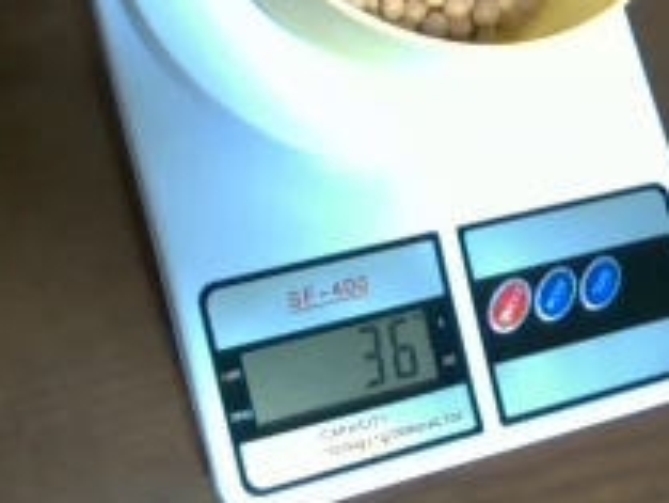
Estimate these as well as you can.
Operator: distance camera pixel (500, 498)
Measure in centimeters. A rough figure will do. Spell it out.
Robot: Twenty-nine centimetres
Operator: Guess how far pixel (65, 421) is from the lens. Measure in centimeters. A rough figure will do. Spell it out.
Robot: Twenty-seven centimetres
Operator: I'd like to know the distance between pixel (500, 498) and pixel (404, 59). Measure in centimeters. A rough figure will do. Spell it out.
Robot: Thirteen centimetres
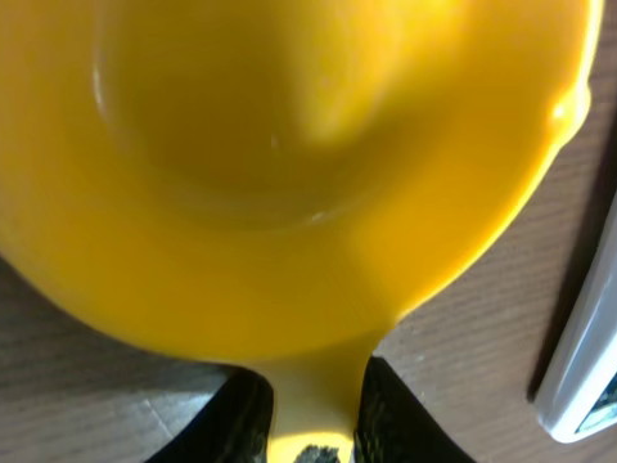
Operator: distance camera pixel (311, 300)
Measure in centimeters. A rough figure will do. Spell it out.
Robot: Seven centimetres
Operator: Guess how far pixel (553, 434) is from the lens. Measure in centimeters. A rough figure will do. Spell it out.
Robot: Thirteen centimetres
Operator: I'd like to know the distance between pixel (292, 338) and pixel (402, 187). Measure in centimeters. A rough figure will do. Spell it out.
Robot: Three centimetres
